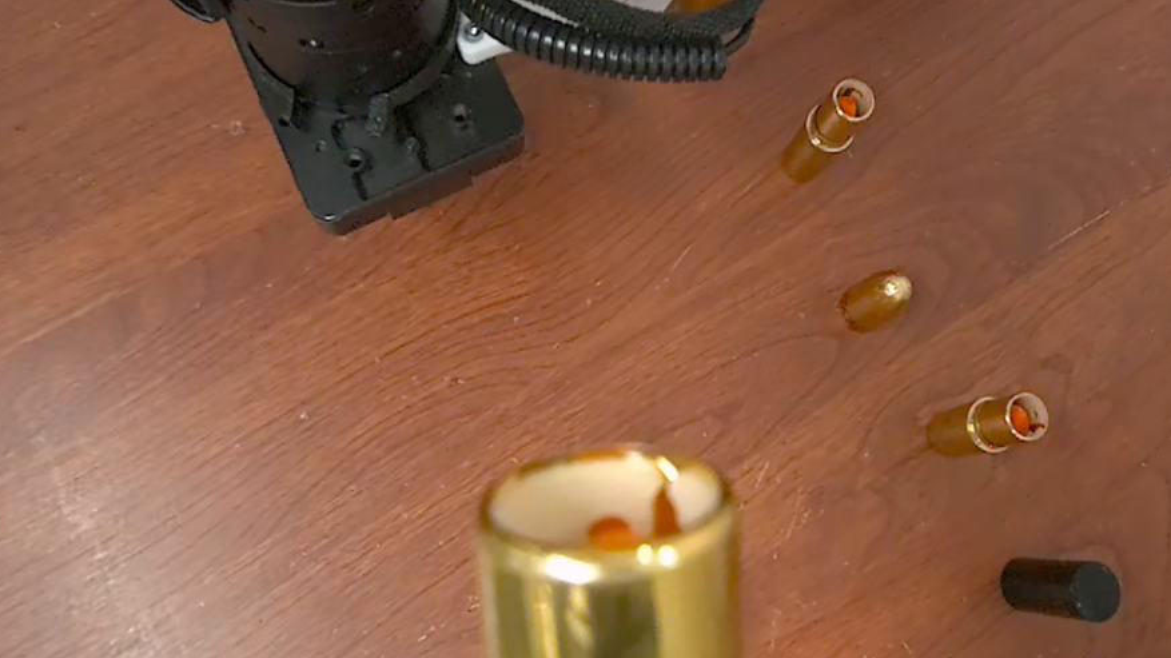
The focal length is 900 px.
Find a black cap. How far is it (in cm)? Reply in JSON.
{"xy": [1056, 587], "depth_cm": 33.3}
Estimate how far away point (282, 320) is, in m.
0.341
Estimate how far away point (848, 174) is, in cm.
39.3
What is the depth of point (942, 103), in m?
0.408
